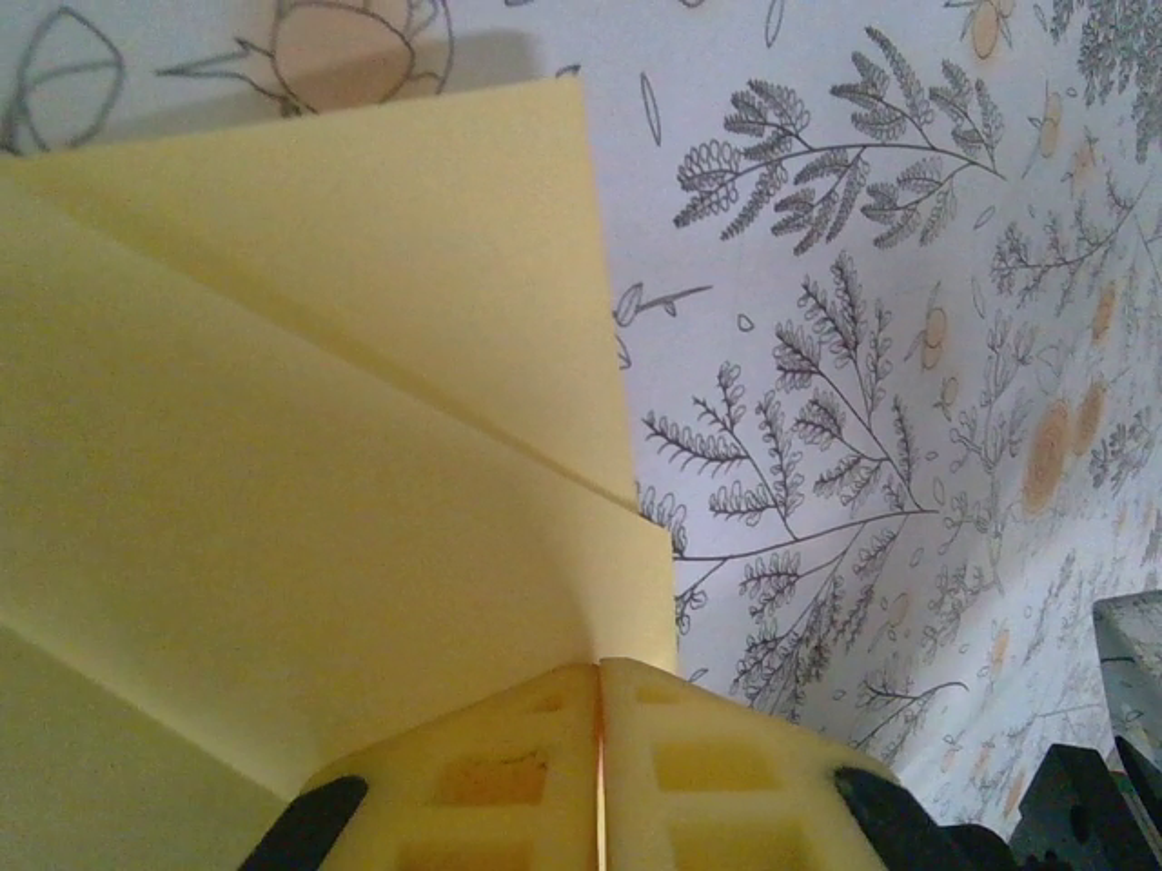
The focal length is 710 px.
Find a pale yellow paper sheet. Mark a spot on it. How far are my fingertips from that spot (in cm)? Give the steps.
Where the fingertips would meet: at (600, 695), depth ≈ 9.4 cm
Pale yellow paper sheet: at (300, 563), depth ≈ 6.3 cm
Ahead = object depth - fingertip depth = 6.3 - 9.4 = -3.1 cm
Right of the fingertips ≈ -2.7 cm
Down from the fingertips ≈ -2.3 cm
Total distance = √(ahead² + right² + down²) = √((-3.1)² + (-2.7)² + (-2.3)²) = 4.7 cm
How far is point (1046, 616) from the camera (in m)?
0.273
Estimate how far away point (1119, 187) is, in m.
0.220
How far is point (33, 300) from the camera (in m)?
0.048
